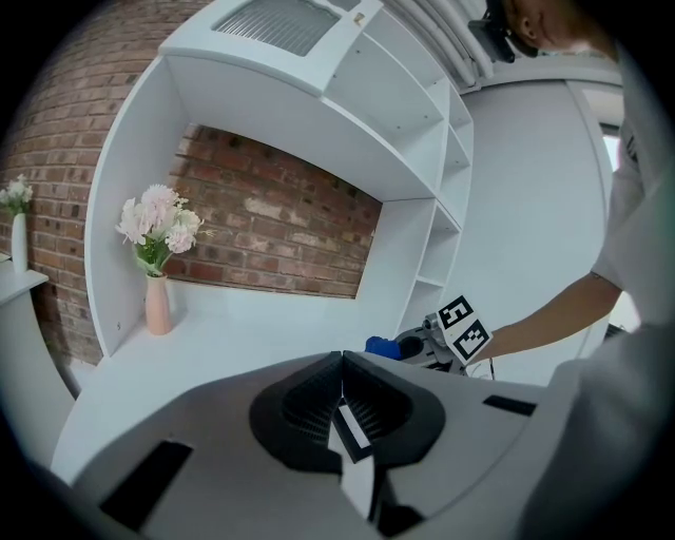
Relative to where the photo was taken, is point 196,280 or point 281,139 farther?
point 196,280

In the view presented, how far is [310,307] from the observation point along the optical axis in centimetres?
56.0

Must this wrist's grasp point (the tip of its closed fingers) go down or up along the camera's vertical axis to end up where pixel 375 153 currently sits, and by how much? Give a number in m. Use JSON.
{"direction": "up", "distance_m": 0.329}

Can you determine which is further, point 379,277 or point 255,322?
point 379,277

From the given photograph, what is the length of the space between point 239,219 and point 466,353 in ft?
2.091

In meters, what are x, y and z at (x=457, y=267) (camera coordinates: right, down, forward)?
(0.717, -0.029, 0.871)

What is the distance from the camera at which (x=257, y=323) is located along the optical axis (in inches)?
17.04

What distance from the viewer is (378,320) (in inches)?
21.97

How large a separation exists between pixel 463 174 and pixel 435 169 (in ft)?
1.117

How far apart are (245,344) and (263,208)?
1.334 feet

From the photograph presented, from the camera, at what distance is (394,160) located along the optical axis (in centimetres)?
32.4

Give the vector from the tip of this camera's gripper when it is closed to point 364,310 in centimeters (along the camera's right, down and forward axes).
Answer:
(8.0, 10.0, 50.9)

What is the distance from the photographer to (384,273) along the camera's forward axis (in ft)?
1.854

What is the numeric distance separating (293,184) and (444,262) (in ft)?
2.249

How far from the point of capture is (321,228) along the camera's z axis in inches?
23.46

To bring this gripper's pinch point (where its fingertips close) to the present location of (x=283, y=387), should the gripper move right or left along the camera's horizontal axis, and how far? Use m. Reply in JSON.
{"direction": "left", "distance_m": 0.034}

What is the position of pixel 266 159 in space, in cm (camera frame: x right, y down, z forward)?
(-24.5, -36.4, 42.5)

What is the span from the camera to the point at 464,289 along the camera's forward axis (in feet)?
2.687

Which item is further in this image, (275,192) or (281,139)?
(275,192)

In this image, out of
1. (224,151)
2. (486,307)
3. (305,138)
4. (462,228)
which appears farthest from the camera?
(486,307)

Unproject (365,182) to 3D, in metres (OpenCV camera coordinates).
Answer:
(0.078, -0.299, 0.491)

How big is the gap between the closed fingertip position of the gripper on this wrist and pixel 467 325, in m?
0.196

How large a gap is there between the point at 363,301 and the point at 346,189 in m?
0.460

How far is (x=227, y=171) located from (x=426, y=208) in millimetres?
631

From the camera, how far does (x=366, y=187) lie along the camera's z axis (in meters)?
0.519

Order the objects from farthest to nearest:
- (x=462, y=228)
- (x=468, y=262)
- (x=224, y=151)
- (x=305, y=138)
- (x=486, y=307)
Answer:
(x=468, y=262) > (x=486, y=307) > (x=462, y=228) > (x=224, y=151) > (x=305, y=138)

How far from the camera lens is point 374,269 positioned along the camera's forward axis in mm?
606
